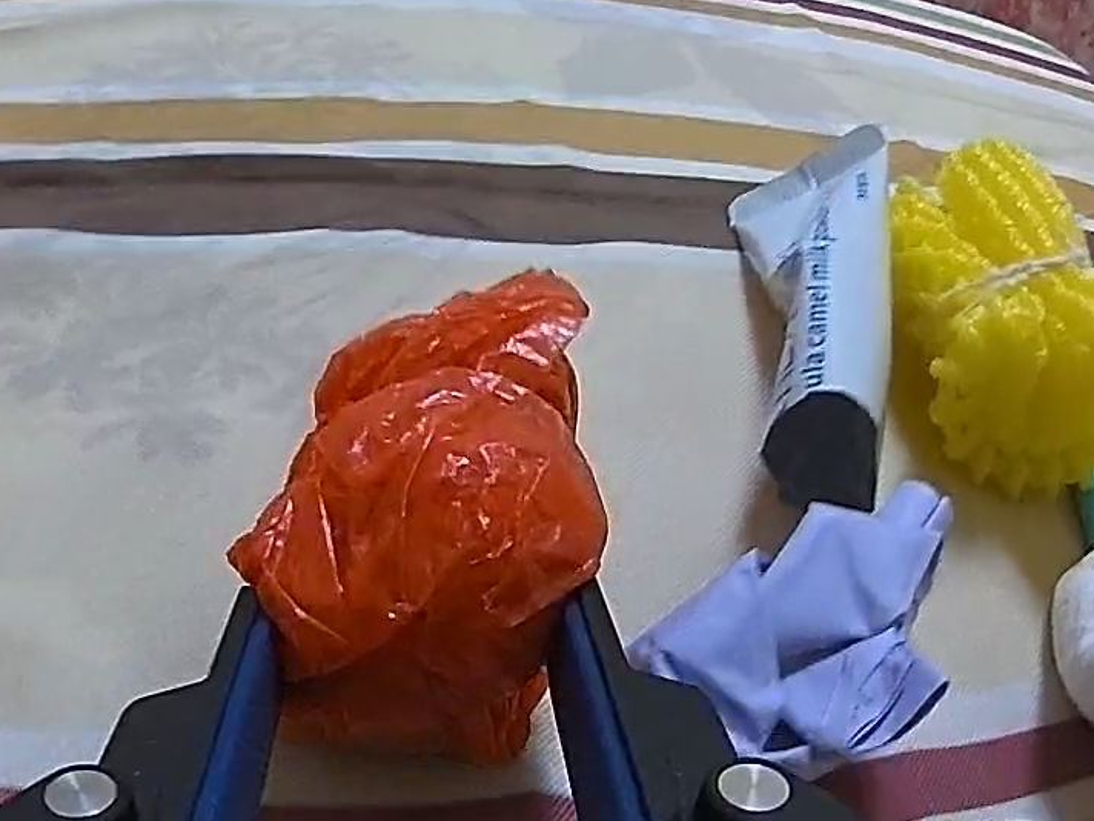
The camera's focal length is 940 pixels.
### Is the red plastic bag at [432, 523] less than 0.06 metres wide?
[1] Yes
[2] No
1

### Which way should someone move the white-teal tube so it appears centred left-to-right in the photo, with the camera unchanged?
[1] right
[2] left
2

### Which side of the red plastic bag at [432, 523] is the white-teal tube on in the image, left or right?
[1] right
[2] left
1

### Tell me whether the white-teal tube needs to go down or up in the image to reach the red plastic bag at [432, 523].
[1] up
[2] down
2

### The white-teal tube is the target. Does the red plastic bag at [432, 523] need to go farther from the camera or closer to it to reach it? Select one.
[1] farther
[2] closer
1

